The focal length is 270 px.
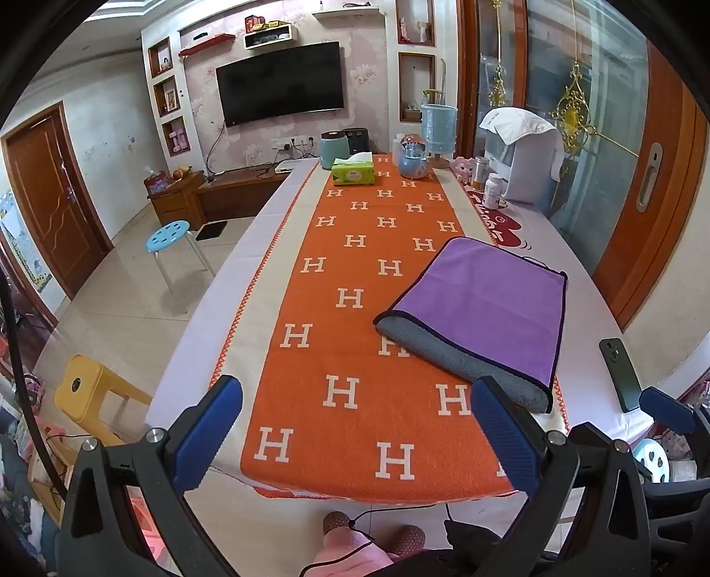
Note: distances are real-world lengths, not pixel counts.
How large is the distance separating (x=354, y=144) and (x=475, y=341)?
2.013 metres

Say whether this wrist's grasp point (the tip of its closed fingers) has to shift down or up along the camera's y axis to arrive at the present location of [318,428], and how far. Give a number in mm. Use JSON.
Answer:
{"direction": "down", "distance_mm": 126}

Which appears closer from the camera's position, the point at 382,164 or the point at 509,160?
the point at 509,160

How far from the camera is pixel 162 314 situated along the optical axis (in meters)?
1.507

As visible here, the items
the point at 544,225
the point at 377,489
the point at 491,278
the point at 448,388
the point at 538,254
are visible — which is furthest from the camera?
the point at 544,225

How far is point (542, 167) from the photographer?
618mm

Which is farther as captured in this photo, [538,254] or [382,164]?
[382,164]

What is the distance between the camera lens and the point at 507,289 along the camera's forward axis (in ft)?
1.503

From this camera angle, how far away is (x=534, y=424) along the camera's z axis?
70 millimetres

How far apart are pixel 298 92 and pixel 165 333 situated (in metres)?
2.105

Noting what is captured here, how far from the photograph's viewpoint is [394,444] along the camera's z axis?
0.293 m

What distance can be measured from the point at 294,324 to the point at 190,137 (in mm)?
2709

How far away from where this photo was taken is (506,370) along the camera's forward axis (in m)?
0.330

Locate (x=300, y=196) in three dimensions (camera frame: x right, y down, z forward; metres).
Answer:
(-0.164, -0.317, 0.784)

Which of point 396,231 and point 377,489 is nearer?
point 377,489

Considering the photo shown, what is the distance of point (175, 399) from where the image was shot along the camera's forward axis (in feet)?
1.102

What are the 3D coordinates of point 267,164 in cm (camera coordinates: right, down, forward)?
(-82.8, -131.0, 230.8)

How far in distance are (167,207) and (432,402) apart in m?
2.793

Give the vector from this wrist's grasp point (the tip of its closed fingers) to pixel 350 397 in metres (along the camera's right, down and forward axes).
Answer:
(-0.004, 0.092, 0.211)

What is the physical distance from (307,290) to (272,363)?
0.158 meters

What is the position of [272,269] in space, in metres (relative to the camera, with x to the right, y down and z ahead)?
(-0.165, -0.063, 0.538)

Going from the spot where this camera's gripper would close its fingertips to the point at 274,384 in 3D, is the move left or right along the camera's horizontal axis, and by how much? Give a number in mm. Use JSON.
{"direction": "left", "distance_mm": 111}

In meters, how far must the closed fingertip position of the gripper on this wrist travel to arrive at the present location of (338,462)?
0.218

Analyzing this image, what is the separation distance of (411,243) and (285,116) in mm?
2182

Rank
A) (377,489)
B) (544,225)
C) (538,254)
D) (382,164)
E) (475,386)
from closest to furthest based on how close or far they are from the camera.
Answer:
(475,386) → (377,489) → (538,254) → (544,225) → (382,164)

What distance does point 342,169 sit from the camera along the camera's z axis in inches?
30.72

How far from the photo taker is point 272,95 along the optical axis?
1.769 m
